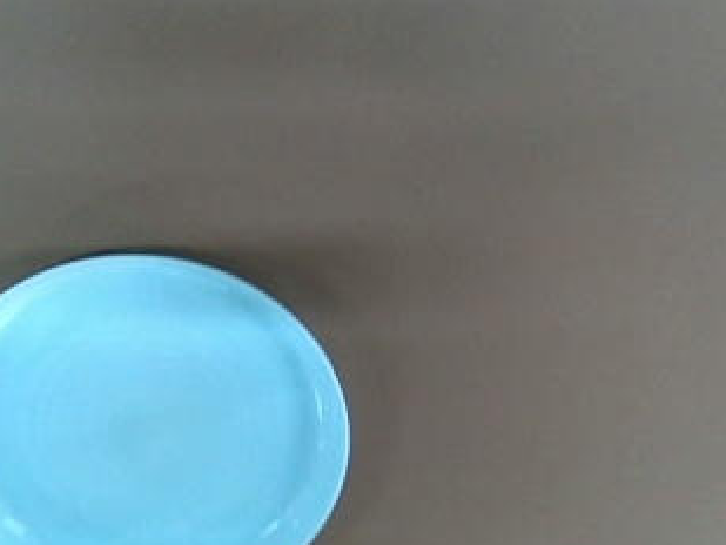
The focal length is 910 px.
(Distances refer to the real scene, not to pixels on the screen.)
- Based on this photo, what's the distance between point <713, 238> and point <15, 99>? Tell me briefly.
- approx 30.6 centimetres
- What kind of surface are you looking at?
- It is a plain, smooth-looking, brownish-grey surface.
- How far would I have to move to get from the plate at <139, 435> to point <189, 471> in a straight line? Answer in a sentence.
- The distance is about 2.9 centimetres.
- Please tell me the depth of point <442, 104> as seen from the camera. Answer in a sentence.
- It's roughly 37.7 centimetres from the lens.
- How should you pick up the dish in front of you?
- Gently, by its rim
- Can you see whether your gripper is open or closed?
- No, it's out of view
